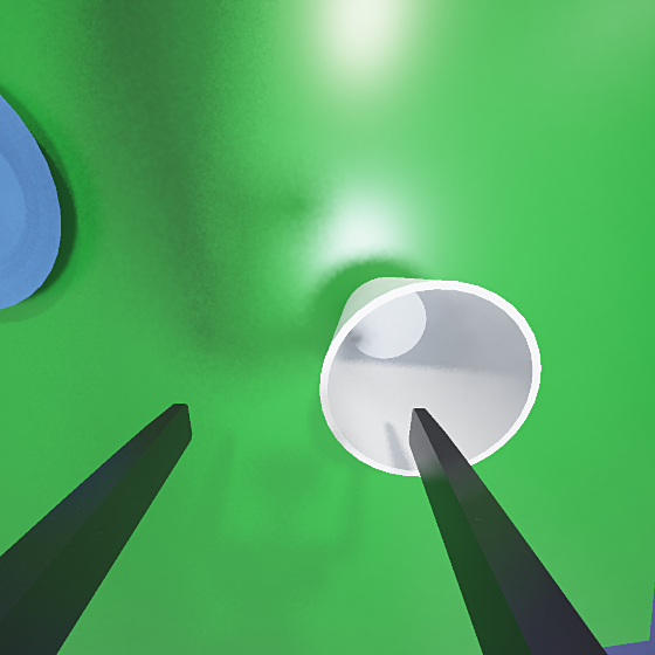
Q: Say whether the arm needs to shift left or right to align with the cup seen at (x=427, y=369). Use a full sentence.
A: Relative to the gripper, the cup seen at (x=427, y=369) is on the right.
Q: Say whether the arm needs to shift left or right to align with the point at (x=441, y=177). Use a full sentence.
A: Relative to the gripper, the point at (x=441, y=177) is on the right.
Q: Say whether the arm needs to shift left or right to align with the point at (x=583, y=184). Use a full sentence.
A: Relative to the gripper, the point at (x=583, y=184) is on the right.
